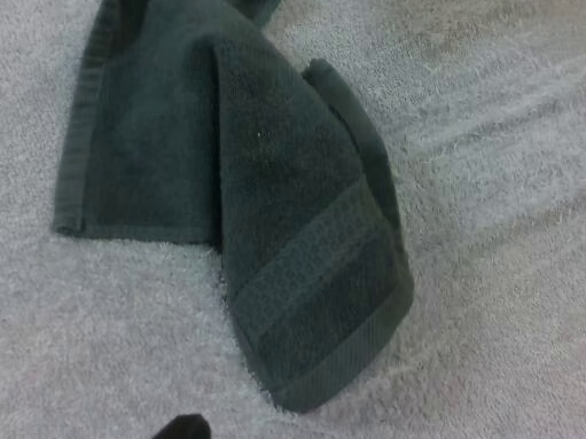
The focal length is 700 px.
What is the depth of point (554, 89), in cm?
51.3
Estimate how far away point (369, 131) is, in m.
0.42
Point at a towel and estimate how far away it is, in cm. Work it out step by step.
Position in the image: (202, 142)
Edge pixels: (90, 39), (412, 293)
Size in the image = sqrt((412 - 90)^2 + (293 - 39)^2) = 410 px
True size: about 23.2 cm
Depth = focal length * true size / size in the image = 700 * 23.2 / 410 = 39.6 cm
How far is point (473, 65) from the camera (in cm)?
50.2
